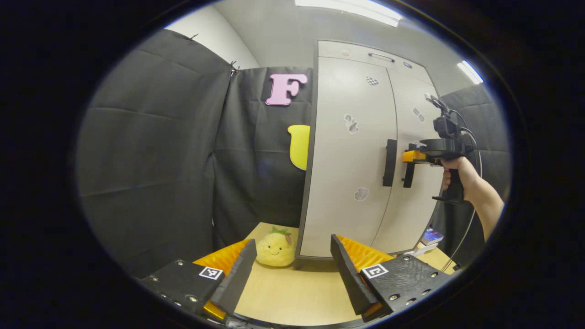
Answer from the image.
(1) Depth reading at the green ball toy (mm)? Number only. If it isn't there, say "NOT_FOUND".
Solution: NOT_FOUND
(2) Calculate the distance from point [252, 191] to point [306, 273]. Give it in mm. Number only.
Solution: 590
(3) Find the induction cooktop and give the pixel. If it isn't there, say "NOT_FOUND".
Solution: NOT_FOUND
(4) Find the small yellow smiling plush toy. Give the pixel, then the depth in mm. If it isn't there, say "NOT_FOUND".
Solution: [275, 249], 508 millimeters
